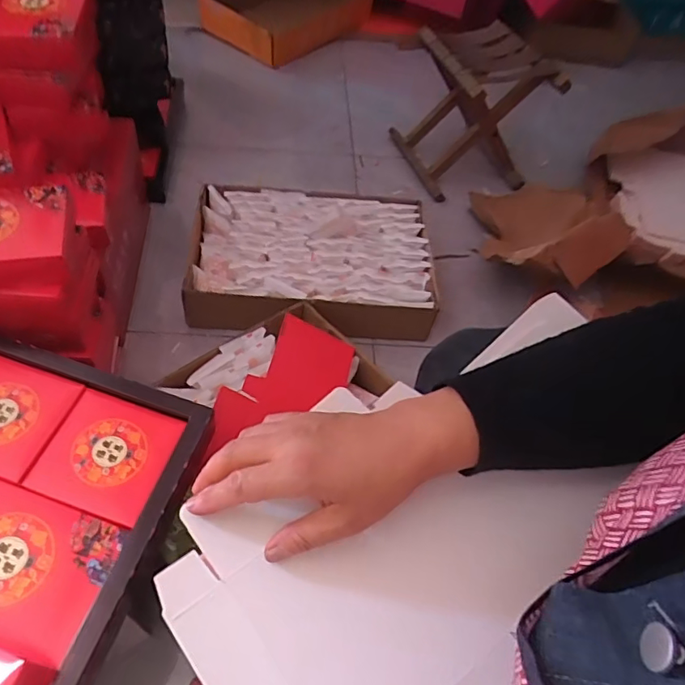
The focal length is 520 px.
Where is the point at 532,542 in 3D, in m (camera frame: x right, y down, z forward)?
(0.124, 0.133, 0.351)

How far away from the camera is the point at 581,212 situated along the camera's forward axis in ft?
4.05

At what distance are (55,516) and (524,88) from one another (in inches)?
48.74

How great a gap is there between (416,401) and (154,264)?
0.93 meters

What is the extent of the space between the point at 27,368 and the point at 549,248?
2.879ft

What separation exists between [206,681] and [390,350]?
2.528ft

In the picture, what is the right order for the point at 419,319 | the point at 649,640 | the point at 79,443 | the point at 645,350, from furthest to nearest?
1. the point at 419,319
2. the point at 79,443
3. the point at 645,350
4. the point at 649,640

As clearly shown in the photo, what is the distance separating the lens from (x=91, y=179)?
78.7cm

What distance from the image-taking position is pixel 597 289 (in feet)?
3.61

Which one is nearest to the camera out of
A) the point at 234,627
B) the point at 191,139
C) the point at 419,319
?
the point at 234,627

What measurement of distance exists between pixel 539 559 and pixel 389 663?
0.388 ft

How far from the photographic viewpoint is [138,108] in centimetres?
108.0

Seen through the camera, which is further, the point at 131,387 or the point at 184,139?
the point at 184,139

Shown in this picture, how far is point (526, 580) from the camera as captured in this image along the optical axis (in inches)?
13.32

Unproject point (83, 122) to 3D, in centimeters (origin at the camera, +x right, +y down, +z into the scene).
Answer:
(-39.8, -33.6, 77.9)

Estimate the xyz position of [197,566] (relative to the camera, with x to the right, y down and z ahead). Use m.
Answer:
(-0.092, 0.143, 0.309)

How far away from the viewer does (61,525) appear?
0.46 meters

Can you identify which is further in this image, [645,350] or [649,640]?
[645,350]

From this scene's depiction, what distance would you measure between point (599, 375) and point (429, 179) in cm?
106.6

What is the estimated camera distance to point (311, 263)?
38.91 inches

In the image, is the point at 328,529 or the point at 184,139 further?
the point at 184,139

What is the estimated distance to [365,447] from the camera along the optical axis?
0.30 m

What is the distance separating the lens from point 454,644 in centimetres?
31.7
